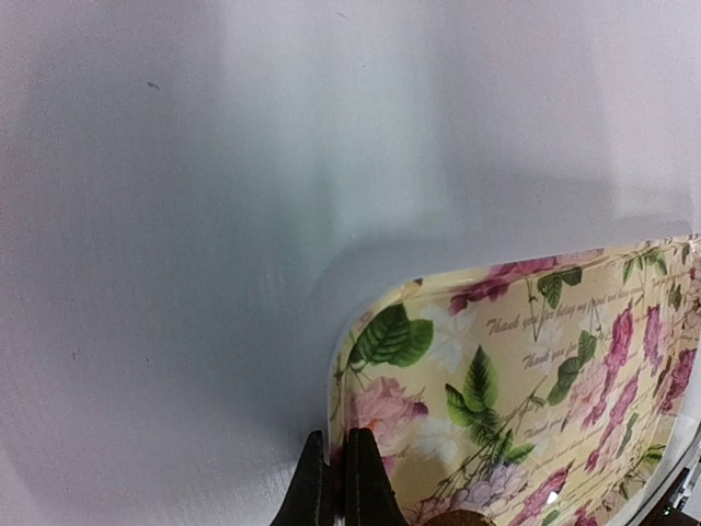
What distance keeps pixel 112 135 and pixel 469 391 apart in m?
0.119

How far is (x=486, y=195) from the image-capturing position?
10.7 cm

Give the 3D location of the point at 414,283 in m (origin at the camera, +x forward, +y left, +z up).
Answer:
(0.097, -0.019, -0.007)

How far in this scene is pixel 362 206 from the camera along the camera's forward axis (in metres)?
0.092

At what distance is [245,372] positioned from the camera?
8.6 cm

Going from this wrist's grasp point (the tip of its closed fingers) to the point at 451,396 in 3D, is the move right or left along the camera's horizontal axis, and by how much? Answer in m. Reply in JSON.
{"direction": "right", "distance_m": 0.033}

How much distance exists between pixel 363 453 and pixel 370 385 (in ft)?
0.065

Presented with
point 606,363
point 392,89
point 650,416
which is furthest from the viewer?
point 650,416

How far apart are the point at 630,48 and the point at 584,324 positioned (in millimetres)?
154

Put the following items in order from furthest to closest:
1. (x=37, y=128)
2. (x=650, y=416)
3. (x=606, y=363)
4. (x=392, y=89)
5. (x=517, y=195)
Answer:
1. (x=650, y=416)
2. (x=606, y=363)
3. (x=517, y=195)
4. (x=392, y=89)
5. (x=37, y=128)

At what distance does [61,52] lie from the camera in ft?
0.197

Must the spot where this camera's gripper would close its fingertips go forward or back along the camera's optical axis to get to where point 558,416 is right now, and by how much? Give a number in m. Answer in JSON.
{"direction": "forward", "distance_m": 0.033}

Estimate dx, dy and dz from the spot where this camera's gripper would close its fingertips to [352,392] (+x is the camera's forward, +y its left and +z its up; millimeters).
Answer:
(-1, -2, 17)

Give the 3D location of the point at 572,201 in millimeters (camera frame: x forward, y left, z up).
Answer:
(124, -89, 21)

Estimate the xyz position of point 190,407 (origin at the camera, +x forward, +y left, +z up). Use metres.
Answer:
(0.082, 0.037, -0.037)

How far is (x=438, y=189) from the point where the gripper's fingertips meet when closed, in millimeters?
76

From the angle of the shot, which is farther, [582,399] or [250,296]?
[582,399]

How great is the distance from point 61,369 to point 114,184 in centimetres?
4.6

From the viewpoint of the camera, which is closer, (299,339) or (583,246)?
(299,339)

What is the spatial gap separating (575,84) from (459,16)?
0.063 metres

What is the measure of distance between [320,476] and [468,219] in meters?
0.079

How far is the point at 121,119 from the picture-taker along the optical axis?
69 millimetres

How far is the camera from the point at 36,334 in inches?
2.60

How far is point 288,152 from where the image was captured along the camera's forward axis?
3.29 inches

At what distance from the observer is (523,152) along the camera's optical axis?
0.111m

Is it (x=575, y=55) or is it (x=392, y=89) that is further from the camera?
(x=575, y=55)

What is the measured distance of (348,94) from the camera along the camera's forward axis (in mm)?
87
